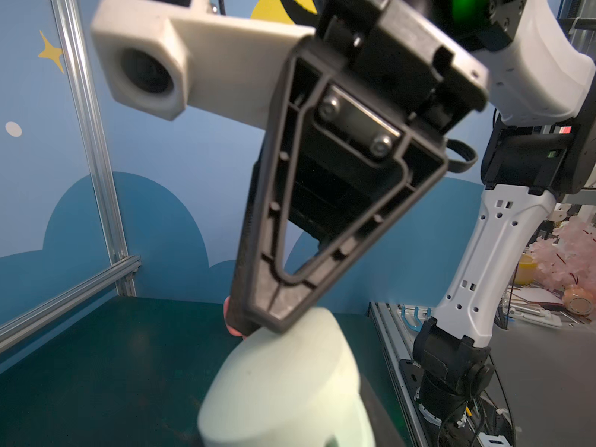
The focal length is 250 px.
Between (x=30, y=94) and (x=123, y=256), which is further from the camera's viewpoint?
(x=123, y=256)

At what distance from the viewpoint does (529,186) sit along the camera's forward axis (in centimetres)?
31.1

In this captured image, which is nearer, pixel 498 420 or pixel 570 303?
pixel 498 420

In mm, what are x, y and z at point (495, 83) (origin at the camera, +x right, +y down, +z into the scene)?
(185, -122, 254)

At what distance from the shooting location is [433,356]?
350 millimetres

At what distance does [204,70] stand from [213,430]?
0.124 metres

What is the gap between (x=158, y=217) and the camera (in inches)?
24.44

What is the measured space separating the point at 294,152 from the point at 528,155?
351 millimetres

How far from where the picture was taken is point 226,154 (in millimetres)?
581

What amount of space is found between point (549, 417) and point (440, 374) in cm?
23.7

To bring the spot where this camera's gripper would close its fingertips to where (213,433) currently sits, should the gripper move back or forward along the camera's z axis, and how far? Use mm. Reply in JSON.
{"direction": "back", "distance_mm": 24}

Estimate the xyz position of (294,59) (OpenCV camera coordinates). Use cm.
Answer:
(-0.2, -5.5, 9.5)

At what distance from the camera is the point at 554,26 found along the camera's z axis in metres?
0.237

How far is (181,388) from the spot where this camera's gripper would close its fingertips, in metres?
0.414

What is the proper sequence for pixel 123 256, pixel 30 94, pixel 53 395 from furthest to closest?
pixel 123 256
pixel 30 94
pixel 53 395

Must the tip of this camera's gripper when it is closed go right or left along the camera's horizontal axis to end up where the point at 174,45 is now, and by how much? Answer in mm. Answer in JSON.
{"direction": "left", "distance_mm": 44}

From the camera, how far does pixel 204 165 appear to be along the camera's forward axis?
1.929ft

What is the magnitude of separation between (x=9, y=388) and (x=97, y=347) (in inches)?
4.82

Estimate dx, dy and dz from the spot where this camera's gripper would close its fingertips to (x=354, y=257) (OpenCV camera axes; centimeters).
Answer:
(2.6, -4.5, 0.6)

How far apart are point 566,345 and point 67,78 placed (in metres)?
1.218

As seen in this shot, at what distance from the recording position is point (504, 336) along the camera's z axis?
577 mm

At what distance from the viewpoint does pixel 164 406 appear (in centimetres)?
36.4

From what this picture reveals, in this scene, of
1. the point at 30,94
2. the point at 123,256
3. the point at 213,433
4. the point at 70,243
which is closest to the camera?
the point at 213,433

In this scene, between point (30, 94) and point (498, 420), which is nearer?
point (498, 420)

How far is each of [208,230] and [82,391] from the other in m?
0.366

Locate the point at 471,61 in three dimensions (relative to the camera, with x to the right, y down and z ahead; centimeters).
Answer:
(5.7, -5.0, 9.0)

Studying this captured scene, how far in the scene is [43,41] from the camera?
488 millimetres
